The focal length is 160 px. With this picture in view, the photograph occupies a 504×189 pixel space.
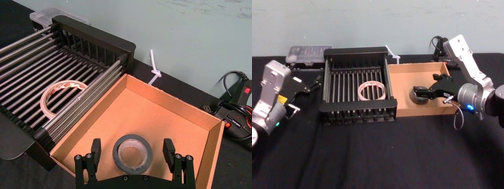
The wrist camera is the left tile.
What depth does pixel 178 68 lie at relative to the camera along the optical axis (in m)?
0.367

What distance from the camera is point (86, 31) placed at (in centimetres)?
32.3

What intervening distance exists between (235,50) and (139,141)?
23.9 cm

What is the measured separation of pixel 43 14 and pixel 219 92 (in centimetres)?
52.0

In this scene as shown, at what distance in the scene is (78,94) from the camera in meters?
0.318

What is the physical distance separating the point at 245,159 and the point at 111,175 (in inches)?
8.85

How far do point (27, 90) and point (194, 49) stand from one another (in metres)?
0.353

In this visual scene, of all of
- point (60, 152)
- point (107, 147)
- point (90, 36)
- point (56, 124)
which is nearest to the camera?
point (56, 124)

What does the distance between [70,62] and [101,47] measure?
0.089 m

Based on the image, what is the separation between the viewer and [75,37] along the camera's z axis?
0.357 meters

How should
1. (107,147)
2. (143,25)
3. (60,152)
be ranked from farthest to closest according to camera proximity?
(143,25) → (107,147) → (60,152)

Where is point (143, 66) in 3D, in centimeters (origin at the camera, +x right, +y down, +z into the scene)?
(4.4, -7.9, 40.2)

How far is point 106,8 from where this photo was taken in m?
0.387

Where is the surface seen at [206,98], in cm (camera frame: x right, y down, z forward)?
(17.9, 0.3, 34.5)

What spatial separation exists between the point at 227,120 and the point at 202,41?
157mm

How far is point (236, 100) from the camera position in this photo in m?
0.275

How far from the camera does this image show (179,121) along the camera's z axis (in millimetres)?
299

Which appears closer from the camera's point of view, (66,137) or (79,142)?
(66,137)

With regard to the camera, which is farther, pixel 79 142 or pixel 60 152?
pixel 79 142

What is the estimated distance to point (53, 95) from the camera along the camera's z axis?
1.014 ft

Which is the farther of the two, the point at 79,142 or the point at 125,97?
the point at 125,97

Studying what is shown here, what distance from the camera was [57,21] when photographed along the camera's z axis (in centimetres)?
34.8

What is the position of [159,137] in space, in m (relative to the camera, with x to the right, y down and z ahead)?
(0.057, 0.072, 0.274)
